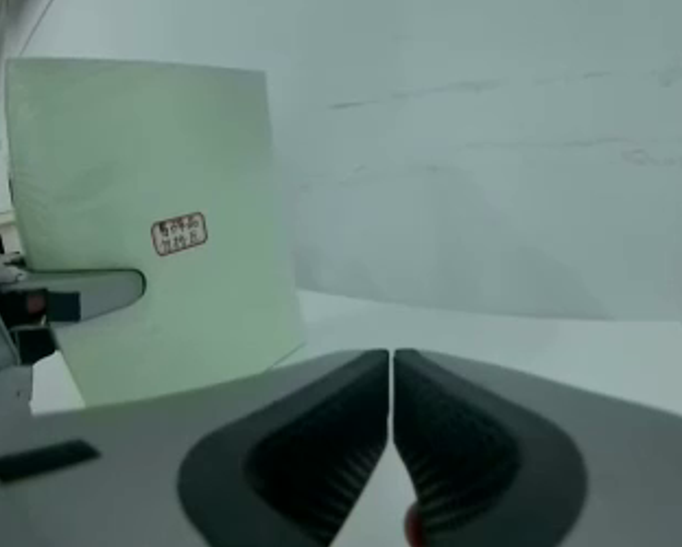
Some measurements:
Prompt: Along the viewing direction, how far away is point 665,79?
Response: 0.294 m

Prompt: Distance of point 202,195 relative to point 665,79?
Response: 0.639 m

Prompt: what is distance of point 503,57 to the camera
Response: 0.408 m

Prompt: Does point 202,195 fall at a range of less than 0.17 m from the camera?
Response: no

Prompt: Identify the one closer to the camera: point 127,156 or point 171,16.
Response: point 127,156

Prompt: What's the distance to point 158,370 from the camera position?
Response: 0.279 m

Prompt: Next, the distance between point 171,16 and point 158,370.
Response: 1.021 m

